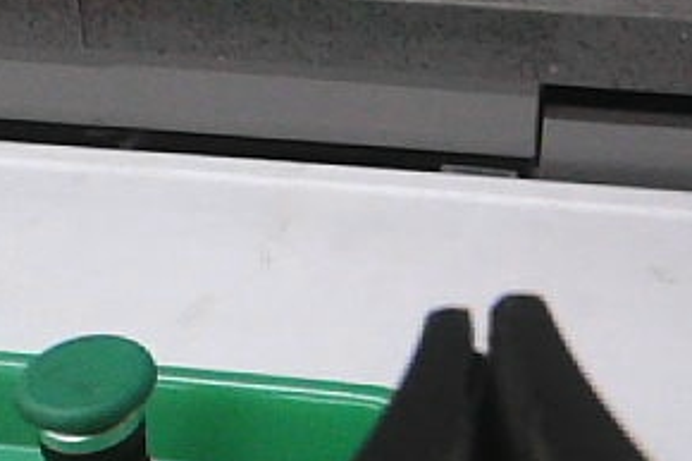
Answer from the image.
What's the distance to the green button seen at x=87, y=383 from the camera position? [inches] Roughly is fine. 13 in
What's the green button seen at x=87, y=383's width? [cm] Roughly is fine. 4 cm
